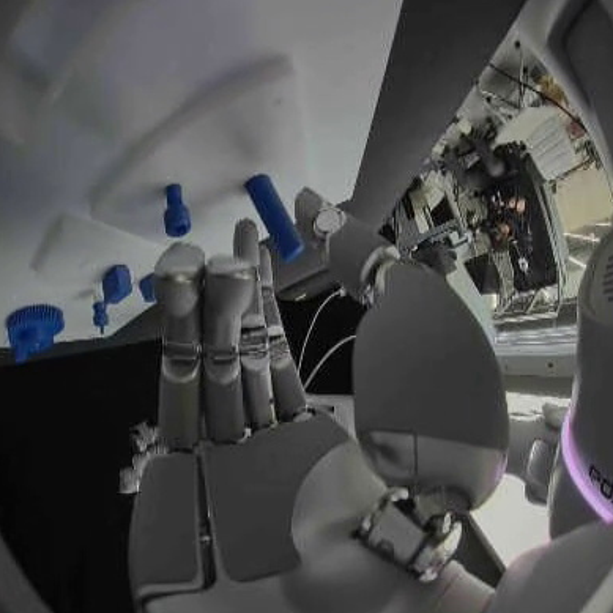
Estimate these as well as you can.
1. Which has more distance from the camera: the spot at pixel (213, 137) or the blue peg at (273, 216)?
The blue peg at (273, 216) is farther.
